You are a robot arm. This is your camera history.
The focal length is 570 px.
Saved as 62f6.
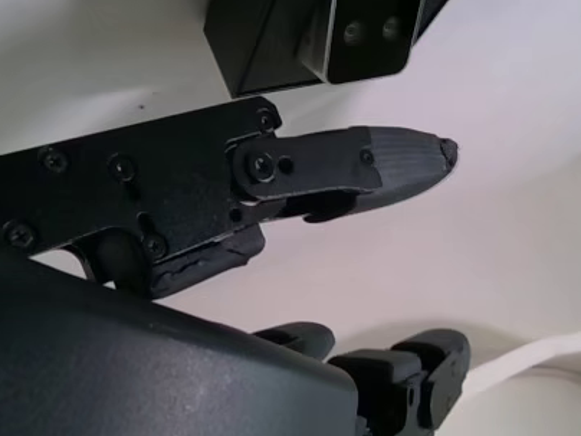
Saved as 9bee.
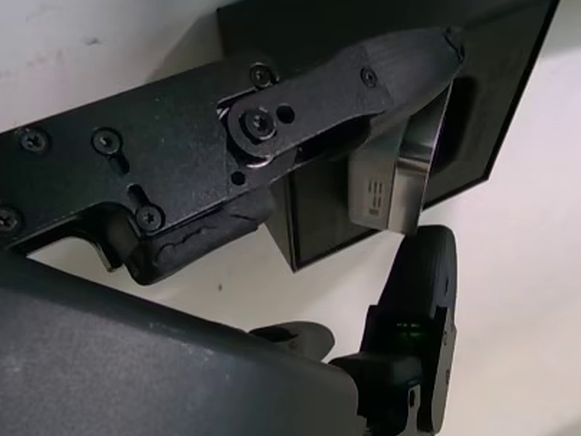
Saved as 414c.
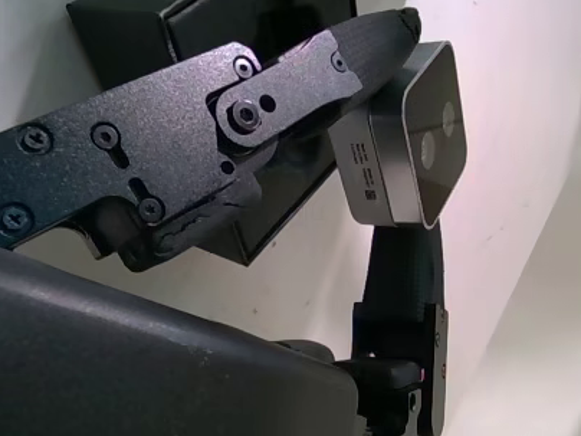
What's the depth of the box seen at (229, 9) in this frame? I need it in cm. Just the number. 15.3
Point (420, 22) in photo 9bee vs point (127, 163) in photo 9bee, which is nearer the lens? point (127, 163) in photo 9bee
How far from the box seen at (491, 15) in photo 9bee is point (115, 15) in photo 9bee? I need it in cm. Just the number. 9.3
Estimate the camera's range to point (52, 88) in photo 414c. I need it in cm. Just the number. 16.0
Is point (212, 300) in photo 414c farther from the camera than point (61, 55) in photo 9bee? yes
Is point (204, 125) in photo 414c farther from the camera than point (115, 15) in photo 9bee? no
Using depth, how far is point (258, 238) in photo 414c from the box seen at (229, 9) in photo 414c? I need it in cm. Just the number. 7.1
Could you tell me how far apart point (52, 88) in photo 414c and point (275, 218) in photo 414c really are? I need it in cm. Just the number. 7.8
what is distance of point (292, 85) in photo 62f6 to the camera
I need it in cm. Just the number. 24.3
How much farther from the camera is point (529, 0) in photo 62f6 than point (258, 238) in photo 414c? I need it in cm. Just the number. 15.8
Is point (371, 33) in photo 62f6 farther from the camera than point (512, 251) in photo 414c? no
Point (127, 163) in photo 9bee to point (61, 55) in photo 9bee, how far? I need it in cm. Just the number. 7.4
